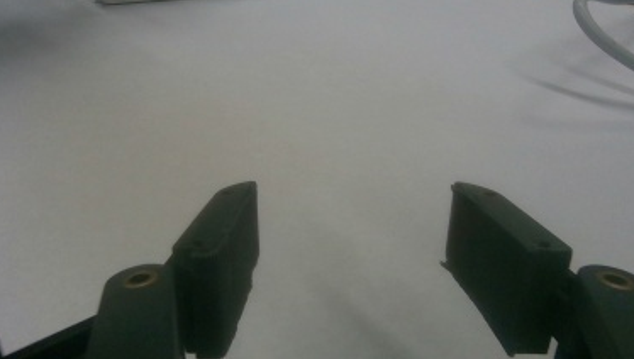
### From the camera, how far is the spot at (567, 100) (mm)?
Approx. 238 mm

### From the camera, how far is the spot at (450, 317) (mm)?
Approx. 148 mm

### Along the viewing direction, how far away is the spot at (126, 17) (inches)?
Approx. 13.1 in

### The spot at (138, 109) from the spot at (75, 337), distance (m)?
Approx. 0.209 m

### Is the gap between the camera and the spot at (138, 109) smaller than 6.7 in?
No

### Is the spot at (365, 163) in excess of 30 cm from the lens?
No

